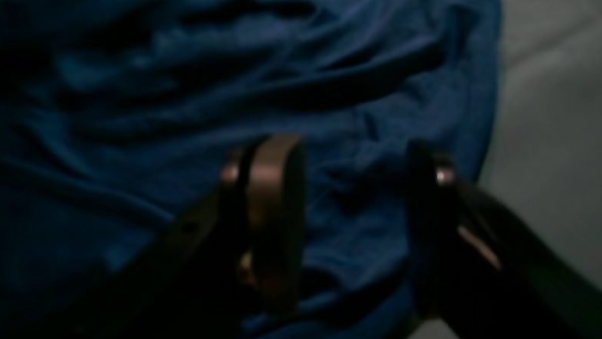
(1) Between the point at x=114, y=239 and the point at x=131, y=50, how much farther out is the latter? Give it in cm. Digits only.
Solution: 4.3
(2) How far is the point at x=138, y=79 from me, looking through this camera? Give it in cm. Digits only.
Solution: 31.0
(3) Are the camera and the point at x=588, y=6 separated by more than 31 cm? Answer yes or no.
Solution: No.
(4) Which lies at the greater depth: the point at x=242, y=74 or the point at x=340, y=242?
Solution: point at x=242, y=74
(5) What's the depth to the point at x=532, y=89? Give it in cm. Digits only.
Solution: 20.6
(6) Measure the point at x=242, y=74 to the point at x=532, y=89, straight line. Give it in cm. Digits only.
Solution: 17.3
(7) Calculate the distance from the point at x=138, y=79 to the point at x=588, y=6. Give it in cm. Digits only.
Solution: 28.4
